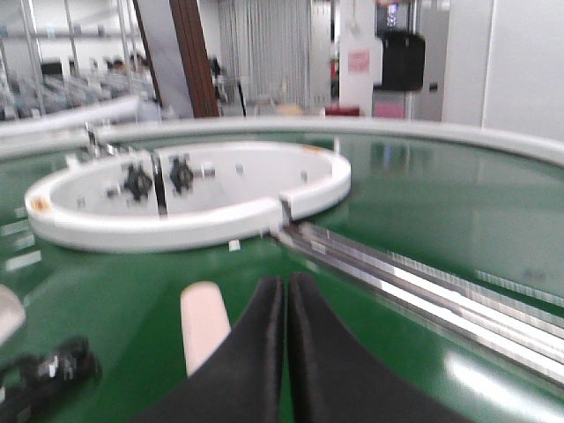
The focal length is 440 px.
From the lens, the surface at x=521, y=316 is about 44.4 centimeters away.
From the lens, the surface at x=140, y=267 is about 58.4 centimeters away.
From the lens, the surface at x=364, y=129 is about 153.2 centimeters away.
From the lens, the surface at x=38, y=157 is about 131.2 centimeters away.
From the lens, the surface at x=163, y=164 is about 111.1 centimeters away.
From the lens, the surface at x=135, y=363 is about 40.2 centimeters away.
